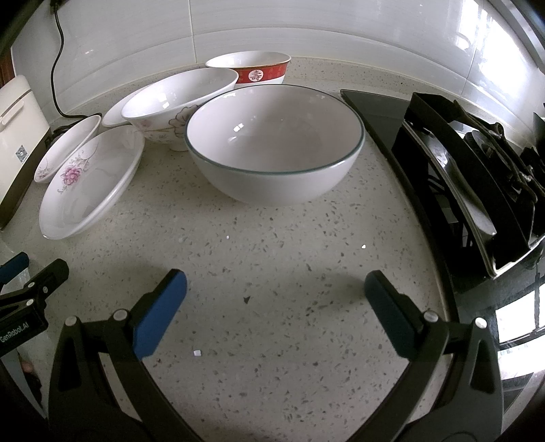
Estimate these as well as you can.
Of pixel <394, 176> and the table at <273, 258>, the shallower in depth is the table at <273, 258>.
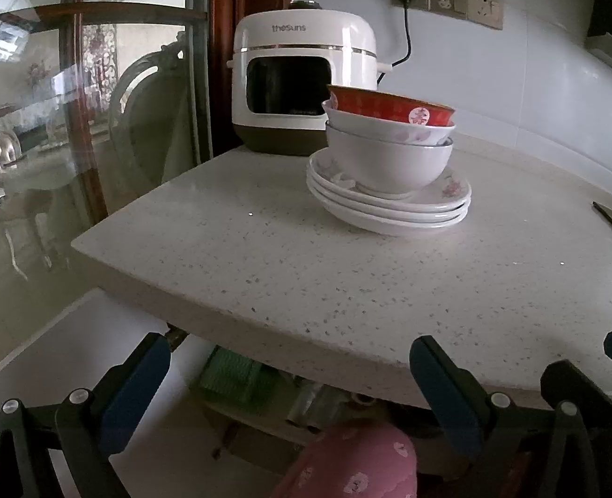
Of the white rice cooker at <303, 74> and the floral bowl at <392, 126>, the shallower in depth is the floral bowl.
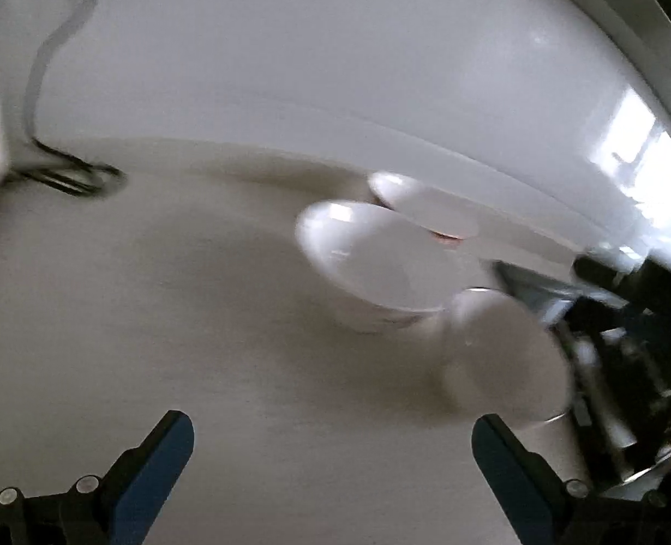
Of pixel <459, 174> and pixel <355, 436>, the shallower in depth is pixel <355, 436>.
